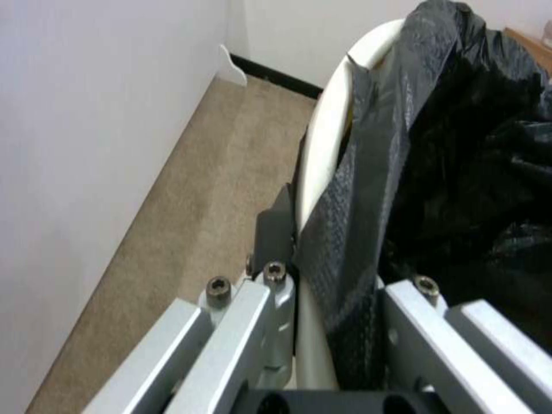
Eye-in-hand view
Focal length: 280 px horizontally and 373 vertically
[request] depth check: the surface at x=363, y=278 beyond the surface at x=507, y=18? Write 1 for yes and 0 for no.
[reply] 0
[request] Of the two, the surface at x=229, y=356 and the surface at x=52, y=325, which is closest to the camera? Use a full sentence.
[reply] Of the surface at x=52, y=325 and the surface at x=229, y=356, the one nearer the lens is the surface at x=229, y=356.
[request] Would the surface at x=283, y=71 be farther from the viewpoint than the surface at x=501, y=91? Write 1 for yes and 0 for no.
[reply] 1
[request] What depth would a depth sensor at the camera report for the surface at x=162, y=263? Use a full sentence.
[reply] The image puts the surface at x=162, y=263 at a depth of 0.594 metres.
[request] distance between the surface at x=52, y=325 and the surface at x=229, y=356? Use a full sentence.
[reply] The segment joining the surface at x=52, y=325 and the surface at x=229, y=356 has a length of 0.467 metres.
[request] Give me the direct distance from the surface at x=507, y=18 to the surface at x=162, y=263. Use a full sentence.
[reply] distance from the surface at x=507, y=18 to the surface at x=162, y=263 is roughly 1.353 metres
[request] Distance of the surface at x=501, y=91 relative to the surface at x=283, y=71? Use a full sentence.
[reply] The surface at x=501, y=91 lies at a distance from the surface at x=283, y=71 of about 1.128 metres.
